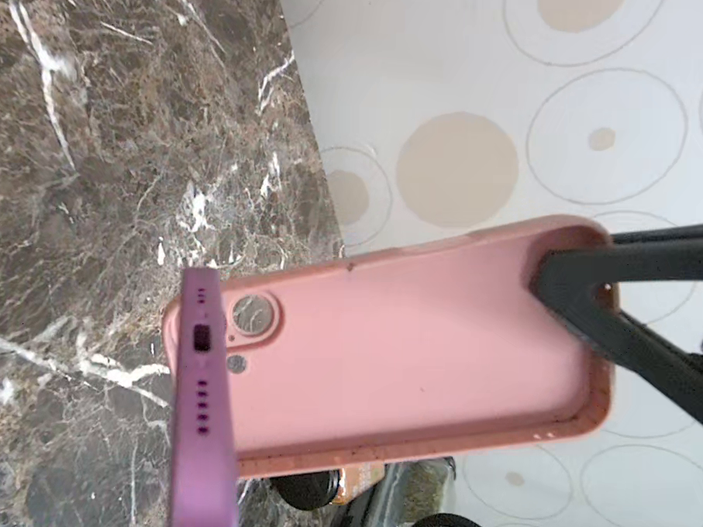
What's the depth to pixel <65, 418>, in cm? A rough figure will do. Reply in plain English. Measured from the camera, pixel <65, 418> is 20cm away.
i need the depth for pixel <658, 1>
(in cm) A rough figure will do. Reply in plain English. Pixel <658, 1> is at a depth of 47cm.
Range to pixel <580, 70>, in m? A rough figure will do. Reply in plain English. The distance from the camera to pixel <580, 70> is 0.50m.
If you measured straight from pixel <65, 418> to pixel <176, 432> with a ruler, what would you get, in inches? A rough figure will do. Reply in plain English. In the real scene, pixel <65, 418> and pixel <176, 432> are separated by 6in, point to point.
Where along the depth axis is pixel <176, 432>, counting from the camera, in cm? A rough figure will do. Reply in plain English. The camera sees pixel <176, 432> at a depth of 7cm.
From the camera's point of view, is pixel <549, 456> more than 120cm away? No.
